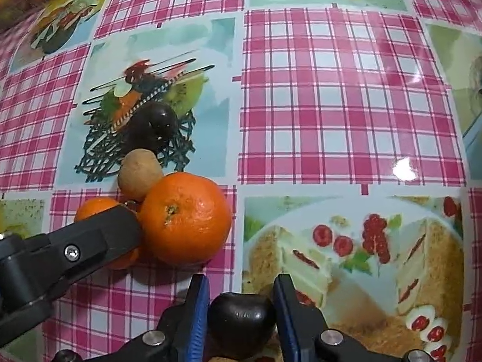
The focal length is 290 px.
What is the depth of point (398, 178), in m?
0.128
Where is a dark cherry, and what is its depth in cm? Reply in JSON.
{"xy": [240, 320], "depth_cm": 10.7}
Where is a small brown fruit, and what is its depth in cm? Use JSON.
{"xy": [139, 174], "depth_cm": 13.0}
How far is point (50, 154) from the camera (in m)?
0.172
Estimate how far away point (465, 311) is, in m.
0.108
